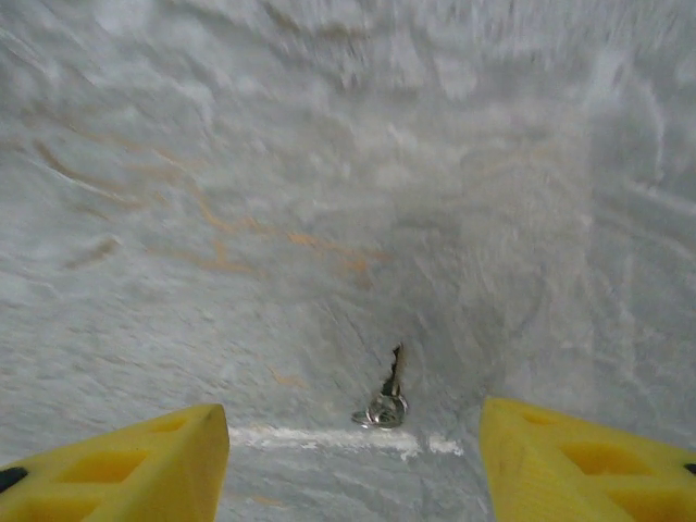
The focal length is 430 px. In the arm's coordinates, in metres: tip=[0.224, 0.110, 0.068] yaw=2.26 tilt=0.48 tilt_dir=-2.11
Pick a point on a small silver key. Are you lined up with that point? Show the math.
Small silver key: pixel (386, 398)
Spot straight below the gripper: (380, 363)
Error right in the image ≈ 0.003 m
Error up in the image ≈ -0.013 m
Image right, in the arm's axes = (cos(yaw), sin(yaw)) = (cos(2.26), sin(2.26)) = (-0.636, 0.772)
Image up, in the arm's axes = (-sin(yaw), cos(yaw)) = (-0.772, -0.636)
Move = error right × image right + error up × image up = 0.003 × (-0.636, 0.772) + (-0.013) × (-0.772, -0.636) = (0.008, 0.011) m
New position = tip + move = (0.224, 0.110) + (0.008, 0.011) = (0.232, 0.121) m
Length of the move = √(0.008² + 0.011²) = 0.014 m
Lined up (within 0.02 m)? 0.014 < 0.02, so yes
